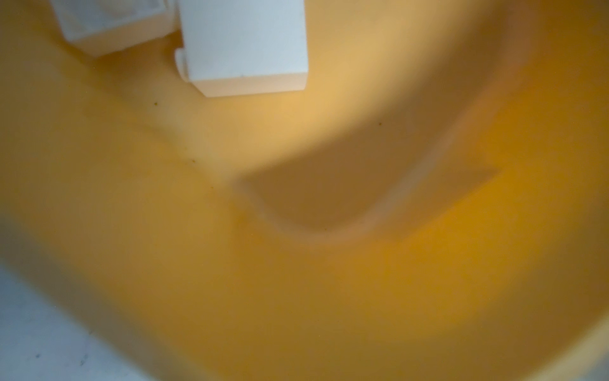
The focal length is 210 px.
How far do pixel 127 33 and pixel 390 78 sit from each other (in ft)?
0.30

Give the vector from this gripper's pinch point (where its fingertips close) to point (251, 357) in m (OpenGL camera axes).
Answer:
(-0.011, 0.016, 0.041)

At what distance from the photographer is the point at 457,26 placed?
7.9 cm

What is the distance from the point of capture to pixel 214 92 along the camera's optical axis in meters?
0.07

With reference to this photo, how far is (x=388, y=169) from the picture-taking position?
8.6 cm

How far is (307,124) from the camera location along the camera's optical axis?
3.22 inches

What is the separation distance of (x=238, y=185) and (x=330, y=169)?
0.122 ft

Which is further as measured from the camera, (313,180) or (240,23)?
(313,180)

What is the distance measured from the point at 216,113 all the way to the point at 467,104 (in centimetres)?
9.3

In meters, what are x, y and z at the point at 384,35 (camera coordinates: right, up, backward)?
(0.032, 0.058, -0.078)

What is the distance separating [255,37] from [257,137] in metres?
0.03

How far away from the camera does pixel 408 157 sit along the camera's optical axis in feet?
0.28

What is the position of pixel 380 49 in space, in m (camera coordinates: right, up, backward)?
(0.031, 0.054, -0.079)

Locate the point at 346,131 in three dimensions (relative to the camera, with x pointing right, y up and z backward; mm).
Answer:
(19, 27, -83)

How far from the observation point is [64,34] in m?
0.06

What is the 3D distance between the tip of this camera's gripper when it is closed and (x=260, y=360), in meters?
0.04

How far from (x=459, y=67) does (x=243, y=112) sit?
8.2cm

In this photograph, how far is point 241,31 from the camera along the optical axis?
0.07 meters

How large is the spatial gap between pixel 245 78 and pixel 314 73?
0.087 feet

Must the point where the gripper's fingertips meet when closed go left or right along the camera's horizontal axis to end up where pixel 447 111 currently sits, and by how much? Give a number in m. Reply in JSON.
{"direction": "right", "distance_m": 0.058}

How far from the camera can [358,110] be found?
82 mm

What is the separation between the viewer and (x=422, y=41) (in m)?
0.08
